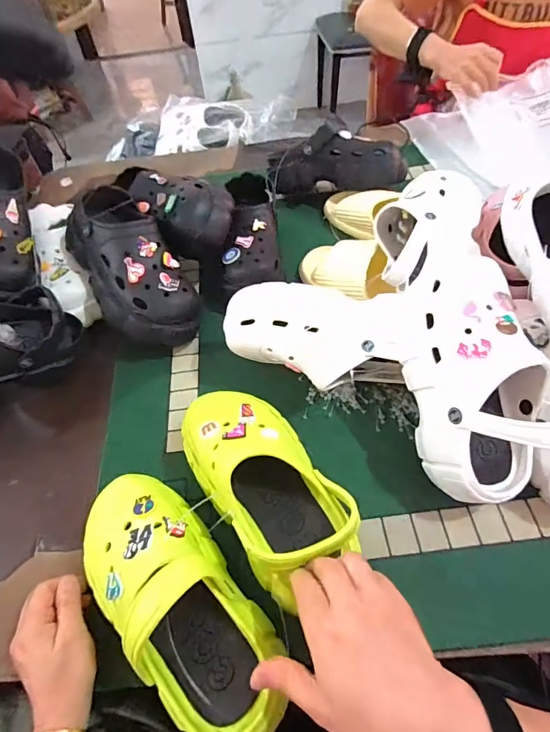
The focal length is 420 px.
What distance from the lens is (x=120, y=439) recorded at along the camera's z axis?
54.4 cm

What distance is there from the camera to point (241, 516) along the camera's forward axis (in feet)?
1.26

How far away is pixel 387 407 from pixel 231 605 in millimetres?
294

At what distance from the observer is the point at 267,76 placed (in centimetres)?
237.6

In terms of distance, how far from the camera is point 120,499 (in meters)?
0.41

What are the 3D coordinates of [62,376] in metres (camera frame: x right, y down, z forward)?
(-0.317, 0.015, 0.629)

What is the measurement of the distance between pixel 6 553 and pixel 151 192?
1.676 feet

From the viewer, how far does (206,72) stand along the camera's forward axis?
7.691 feet

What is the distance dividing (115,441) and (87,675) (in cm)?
24.8

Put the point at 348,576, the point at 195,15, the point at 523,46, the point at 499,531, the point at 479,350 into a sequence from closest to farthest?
the point at 348,576 < the point at 479,350 < the point at 499,531 < the point at 523,46 < the point at 195,15

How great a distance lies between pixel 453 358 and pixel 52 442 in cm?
50.8

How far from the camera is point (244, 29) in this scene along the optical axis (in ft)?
7.29

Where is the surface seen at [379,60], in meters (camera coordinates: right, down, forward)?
(0.275, -0.805, 1.113)

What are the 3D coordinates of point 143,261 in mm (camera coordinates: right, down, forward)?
(-179, -142, 575)

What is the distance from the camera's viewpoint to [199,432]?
1.455ft

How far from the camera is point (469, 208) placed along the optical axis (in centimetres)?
56.1

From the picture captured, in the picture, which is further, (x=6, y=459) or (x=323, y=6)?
(x=323, y=6)

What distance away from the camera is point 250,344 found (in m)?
0.51

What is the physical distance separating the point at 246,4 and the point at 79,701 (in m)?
2.77

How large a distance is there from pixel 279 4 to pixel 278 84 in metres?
0.35

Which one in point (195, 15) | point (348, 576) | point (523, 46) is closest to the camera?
point (348, 576)

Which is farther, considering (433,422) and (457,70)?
(457,70)

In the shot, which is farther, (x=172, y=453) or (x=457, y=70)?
(x=457, y=70)
